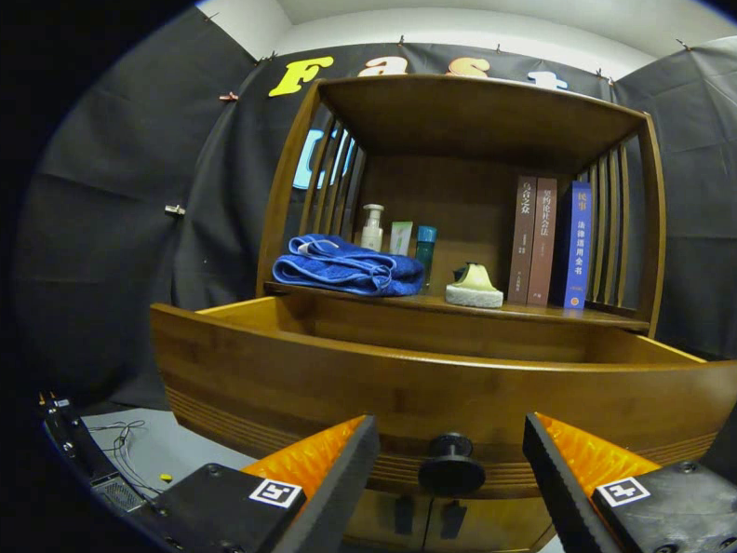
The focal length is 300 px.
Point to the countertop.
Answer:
(503, 309)

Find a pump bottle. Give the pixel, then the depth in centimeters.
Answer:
(372, 228), 62.7 centimeters

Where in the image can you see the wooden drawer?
(448,384)

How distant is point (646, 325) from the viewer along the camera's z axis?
26.4 cm

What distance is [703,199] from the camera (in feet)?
1.51

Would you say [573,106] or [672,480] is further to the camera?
[573,106]

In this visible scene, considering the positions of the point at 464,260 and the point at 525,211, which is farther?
the point at 464,260

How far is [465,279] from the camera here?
370mm

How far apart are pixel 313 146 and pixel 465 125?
32.18 inches

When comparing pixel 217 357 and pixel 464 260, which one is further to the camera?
pixel 464 260

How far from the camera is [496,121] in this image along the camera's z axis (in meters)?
0.46

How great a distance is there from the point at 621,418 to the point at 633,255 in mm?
1003

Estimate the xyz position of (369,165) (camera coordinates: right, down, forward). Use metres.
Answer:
(-0.012, -0.328, 0.745)

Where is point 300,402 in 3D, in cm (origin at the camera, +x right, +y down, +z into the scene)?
(-4.9, 8.9, 17.8)

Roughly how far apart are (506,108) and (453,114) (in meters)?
0.10

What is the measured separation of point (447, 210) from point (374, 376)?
0.61m

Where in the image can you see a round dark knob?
(451,465)

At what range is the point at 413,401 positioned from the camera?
15.7cm

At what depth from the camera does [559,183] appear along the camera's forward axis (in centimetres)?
61.6

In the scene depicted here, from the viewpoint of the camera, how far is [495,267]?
2.147 ft

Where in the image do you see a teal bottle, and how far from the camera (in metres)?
(425, 247), 0.600 metres

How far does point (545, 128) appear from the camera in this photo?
42.8cm

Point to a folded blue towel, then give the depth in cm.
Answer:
(347, 265), 38.8 cm
